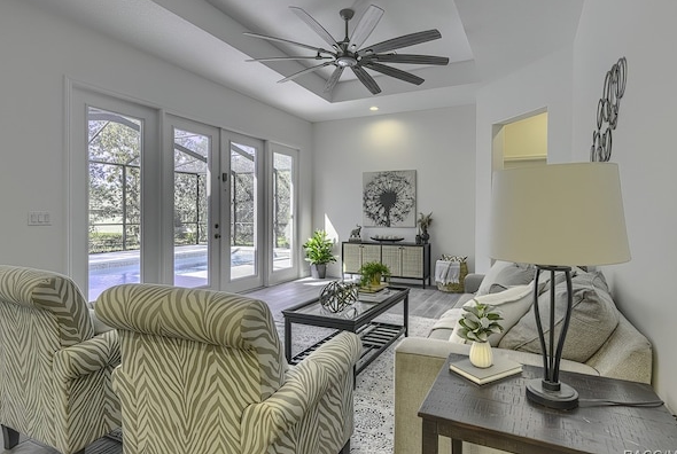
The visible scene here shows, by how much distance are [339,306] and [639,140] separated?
2039 millimetres

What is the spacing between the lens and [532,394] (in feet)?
3.75

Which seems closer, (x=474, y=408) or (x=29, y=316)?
(x=474, y=408)

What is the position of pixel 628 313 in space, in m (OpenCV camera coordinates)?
(1.29, 0.39, 1.71)

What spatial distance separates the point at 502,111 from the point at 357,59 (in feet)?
7.69

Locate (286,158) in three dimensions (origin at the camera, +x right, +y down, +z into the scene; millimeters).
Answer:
(-900, -1182, 6652)

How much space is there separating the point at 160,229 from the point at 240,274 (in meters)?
1.58

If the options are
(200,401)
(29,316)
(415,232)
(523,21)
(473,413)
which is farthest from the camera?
(415,232)

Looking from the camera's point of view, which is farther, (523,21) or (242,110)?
(242,110)

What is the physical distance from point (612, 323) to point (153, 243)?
4.18m

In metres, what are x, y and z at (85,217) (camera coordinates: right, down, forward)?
(-2.35, -0.09, 3.60)

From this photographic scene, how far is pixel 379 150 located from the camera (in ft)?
22.0

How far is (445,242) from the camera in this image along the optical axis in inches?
245

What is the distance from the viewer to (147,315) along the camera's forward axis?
4.15 feet

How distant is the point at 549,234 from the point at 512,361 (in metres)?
0.60

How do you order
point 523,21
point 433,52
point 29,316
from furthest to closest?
point 433,52 → point 523,21 → point 29,316

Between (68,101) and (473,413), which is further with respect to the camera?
(68,101)

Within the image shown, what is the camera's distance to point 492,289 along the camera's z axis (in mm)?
2549

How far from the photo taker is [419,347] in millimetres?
1633

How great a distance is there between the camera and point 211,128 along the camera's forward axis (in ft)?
16.5

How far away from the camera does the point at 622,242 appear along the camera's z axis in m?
1.01

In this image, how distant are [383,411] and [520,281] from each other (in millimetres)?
1243

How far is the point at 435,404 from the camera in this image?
113cm
